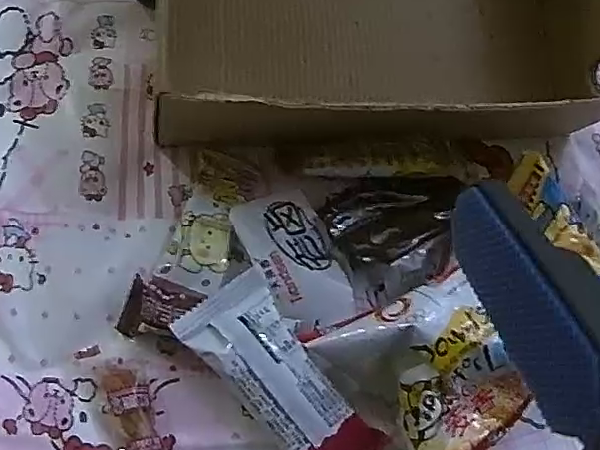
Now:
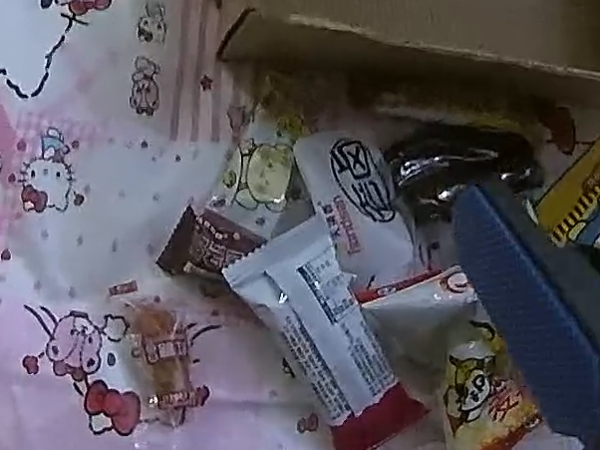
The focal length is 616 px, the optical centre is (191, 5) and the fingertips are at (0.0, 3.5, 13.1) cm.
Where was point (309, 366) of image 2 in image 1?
[262, 405]
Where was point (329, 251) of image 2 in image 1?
[268, 300]
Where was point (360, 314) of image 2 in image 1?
[304, 353]
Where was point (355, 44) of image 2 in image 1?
[268, 113]
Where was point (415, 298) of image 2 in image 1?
[353, 334]
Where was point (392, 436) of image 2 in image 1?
out of view
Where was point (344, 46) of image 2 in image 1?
[260, 117]
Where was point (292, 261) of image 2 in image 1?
[233, 311]
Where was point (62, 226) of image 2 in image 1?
[28, 304]
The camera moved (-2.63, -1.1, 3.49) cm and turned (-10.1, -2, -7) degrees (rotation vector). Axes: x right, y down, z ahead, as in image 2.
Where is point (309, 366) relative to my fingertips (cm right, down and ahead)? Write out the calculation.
In image 1: (262, 405)
Lens distortion: too large to triangulate
Estimated depth ≈ 20.3 cm
Right of the camera ≈ 4.5 cm
Down from the camera ≈ 13.8 cm
Offset = (right, down, depth) − fingertips = (4.5, 13.8, 20.3) − (0.0, 3.5, 13.1) = (4.5, 10.3, 7.2) cm
Between the fingers? no
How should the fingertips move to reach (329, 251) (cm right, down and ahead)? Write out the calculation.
In image 1: (268, 300)
Lens distortion: too large to triangulate
Estimated depth ≈ 22.4 cm
Right of the camera ≈ 5.4 cm
Down from the camera ≈ 9.7 cm
Offset = (right, down, depth) − fingertips = (5.4, 9.7, 22.4) − (0.0, 3.5, 13.1) = (5.4, 6.2, 9.3) cm
Between the fingers? no
